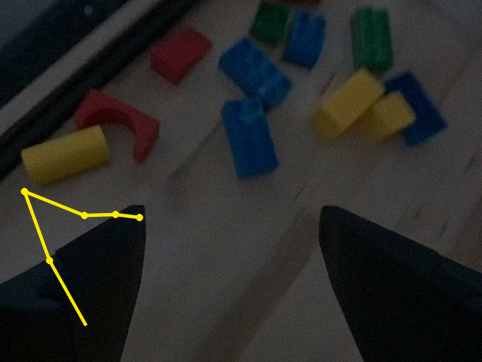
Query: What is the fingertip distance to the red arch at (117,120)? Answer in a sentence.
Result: I'd put it at 22.8 centimetres.
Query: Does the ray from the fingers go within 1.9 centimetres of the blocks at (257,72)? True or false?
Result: False
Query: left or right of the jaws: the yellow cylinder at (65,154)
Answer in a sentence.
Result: I'm going with left.
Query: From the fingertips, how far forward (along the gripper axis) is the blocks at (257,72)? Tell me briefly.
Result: Roughly 24.9 centimetres ahead of the tips.
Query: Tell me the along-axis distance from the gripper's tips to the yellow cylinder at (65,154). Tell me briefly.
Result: Estimated 17.3 centimetres.
